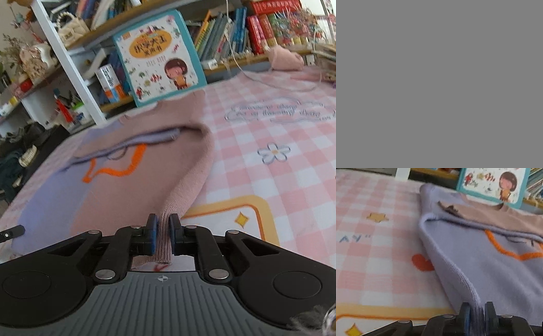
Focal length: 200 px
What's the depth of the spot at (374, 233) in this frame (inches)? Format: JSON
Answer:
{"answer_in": 10.3}
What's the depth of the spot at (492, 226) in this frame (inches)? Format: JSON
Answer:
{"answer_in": 14.0}
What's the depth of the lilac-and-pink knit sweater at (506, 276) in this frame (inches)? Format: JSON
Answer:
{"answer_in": 9.0}
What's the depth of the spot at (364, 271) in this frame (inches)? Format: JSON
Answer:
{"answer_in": 7.6}
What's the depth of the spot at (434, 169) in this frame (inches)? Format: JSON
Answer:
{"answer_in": 23.5}
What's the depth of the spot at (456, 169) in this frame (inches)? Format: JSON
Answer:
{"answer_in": 24.7}
